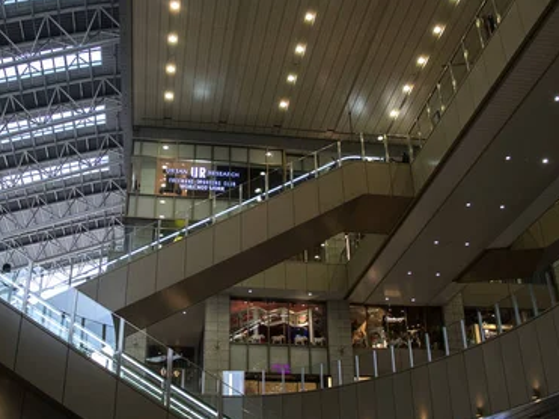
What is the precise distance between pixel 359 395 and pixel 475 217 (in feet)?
21.6

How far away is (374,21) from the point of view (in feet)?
66.8

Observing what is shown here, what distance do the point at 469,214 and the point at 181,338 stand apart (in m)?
16.2

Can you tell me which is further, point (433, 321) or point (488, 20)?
point (433, 321)

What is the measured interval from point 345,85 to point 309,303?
951 centimetres

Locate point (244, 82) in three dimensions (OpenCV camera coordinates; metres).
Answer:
(-1.32, -4.79, 23.24)

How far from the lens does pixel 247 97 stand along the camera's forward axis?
79.9ft

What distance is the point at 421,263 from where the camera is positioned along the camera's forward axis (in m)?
22.3

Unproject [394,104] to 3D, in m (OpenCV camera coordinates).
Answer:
(4.47, -4.14, 24.98)

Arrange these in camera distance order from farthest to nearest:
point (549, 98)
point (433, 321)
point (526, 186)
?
point (433, 321)
point (526, 186)
point (549, 98)

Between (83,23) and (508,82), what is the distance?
62.2 feet

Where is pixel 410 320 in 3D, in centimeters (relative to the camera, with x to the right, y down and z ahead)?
(571, 487, 2814)

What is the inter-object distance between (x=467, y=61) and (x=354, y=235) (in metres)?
12.2

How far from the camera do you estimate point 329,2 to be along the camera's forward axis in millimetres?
19287

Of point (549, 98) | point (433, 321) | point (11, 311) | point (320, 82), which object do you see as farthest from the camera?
point (433, 321)

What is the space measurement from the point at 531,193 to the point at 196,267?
948 cm

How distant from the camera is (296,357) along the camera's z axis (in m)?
25.7

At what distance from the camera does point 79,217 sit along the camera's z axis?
4298cm

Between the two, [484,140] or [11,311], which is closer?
[11,311]

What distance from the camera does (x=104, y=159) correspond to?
3758 cm

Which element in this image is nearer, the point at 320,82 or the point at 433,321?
the point at 320,82

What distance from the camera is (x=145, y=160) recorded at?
83.6ft

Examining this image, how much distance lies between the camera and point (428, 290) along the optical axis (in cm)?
2552
